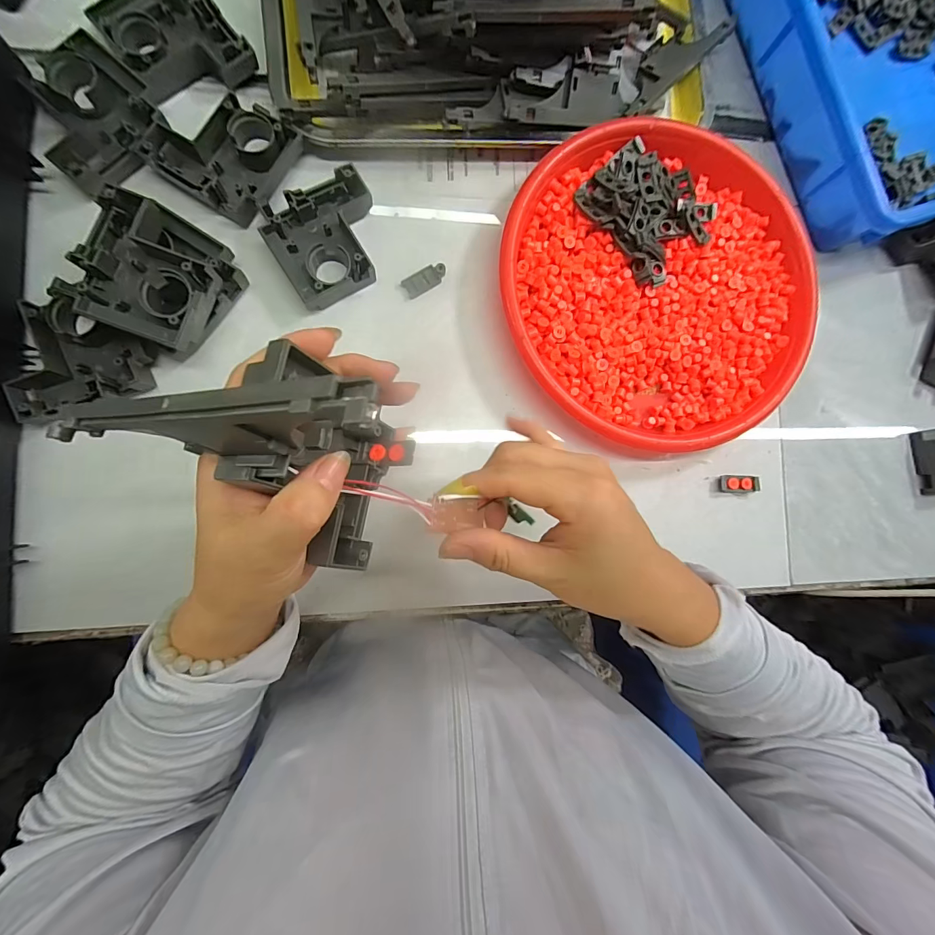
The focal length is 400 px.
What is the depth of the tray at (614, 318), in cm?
32.2
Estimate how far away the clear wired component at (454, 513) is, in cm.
19.0
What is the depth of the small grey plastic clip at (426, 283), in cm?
31.2
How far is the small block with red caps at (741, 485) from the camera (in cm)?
33.7
